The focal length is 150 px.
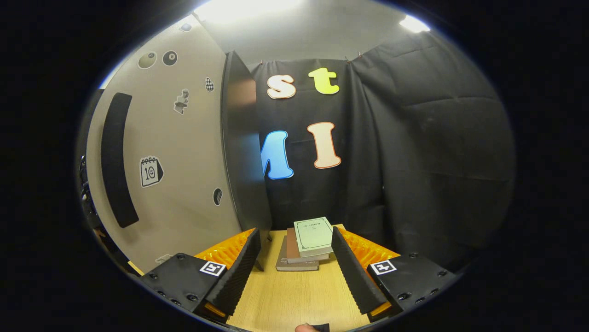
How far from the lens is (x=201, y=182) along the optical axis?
25.3 cm

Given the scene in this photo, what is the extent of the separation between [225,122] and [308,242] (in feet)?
1.807

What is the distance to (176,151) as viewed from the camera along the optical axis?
187 mm

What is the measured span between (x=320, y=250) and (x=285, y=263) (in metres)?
0.170

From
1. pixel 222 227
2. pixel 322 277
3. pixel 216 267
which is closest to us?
pixel 216 267

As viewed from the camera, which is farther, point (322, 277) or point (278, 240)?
point (278, 240)

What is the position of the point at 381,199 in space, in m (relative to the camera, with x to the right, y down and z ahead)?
(0.527, 0.206, 0.764)

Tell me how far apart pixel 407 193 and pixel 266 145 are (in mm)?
845

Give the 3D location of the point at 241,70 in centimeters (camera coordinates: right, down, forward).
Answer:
(-20.6, -43.0, 41.5)

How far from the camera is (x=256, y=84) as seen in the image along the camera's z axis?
2.685 feet

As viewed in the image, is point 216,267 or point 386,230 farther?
point 386,230

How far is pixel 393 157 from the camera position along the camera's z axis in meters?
0.668

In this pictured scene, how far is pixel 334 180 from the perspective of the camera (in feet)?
2.747

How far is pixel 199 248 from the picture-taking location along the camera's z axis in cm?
19.8

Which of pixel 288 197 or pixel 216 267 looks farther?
pixel 288 197

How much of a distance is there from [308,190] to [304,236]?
0.339 m

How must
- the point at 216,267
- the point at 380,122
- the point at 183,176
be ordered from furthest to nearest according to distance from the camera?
the point at 380,122
the point at 183,176
the point at 216,267

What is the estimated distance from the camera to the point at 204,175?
10.51 inches

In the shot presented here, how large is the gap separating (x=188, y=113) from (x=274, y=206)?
0.728 meters

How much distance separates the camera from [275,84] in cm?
82.2

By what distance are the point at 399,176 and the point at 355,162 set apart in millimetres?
280

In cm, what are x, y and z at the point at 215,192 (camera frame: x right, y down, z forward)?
(-18.4, 6.1, 29.9)

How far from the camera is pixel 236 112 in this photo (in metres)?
0.407
